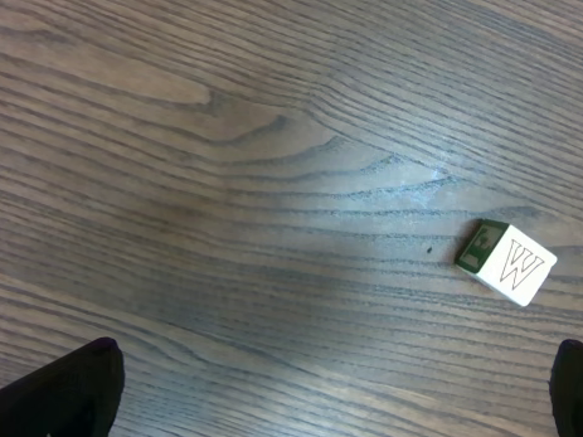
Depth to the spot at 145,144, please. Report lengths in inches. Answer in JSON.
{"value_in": 8.4}
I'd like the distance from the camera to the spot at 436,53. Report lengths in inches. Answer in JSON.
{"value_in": 8.3}
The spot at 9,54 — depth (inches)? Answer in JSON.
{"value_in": 8.3}
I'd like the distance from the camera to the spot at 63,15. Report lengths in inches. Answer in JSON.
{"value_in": 8.3}
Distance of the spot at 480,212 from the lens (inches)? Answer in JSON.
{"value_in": 8.4}
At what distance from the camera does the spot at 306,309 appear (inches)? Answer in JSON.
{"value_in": 8.6}
